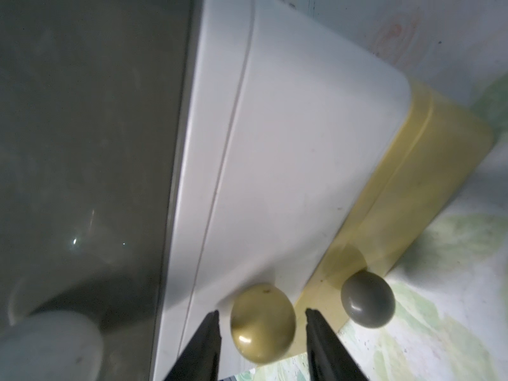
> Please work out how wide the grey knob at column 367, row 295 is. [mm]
28 millimetres.
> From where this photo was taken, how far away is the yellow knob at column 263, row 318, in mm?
83 millimetres.
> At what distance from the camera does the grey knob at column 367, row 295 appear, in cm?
11.8 centimetres.
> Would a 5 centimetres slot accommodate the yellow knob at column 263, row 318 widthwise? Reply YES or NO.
YES.
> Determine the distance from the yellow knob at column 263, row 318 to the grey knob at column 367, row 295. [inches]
2.7 inches.
